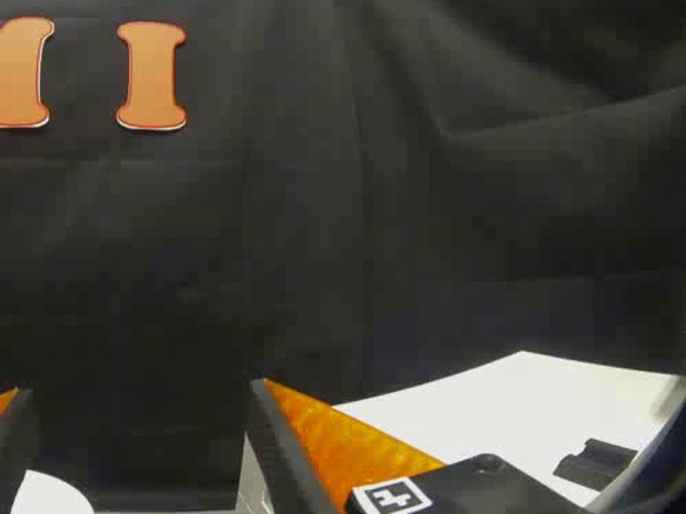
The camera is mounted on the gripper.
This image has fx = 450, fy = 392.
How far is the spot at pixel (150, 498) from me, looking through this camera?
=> About 110 centimeters.
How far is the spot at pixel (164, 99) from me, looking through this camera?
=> About 104 centimeters.
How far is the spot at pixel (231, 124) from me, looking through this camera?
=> About 113 centimeters.
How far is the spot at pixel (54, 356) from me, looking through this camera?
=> About 94 centimeters.
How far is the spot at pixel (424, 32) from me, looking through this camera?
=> About 112 centimeters.
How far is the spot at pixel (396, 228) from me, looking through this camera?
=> About 125 centimeters.
